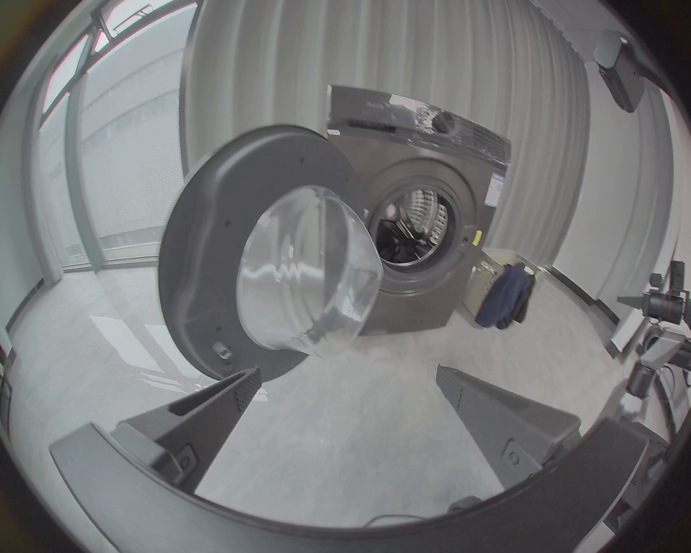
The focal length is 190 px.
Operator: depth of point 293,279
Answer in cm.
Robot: 22.1 centimetres
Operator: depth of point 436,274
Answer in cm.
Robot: 66.0 centimetres
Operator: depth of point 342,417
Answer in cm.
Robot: 50.5 centimetres
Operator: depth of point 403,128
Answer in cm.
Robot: 37.7 centimetres
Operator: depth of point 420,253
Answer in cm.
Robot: 82.3 centimetres
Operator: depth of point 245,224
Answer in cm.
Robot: 18.6 centimetres
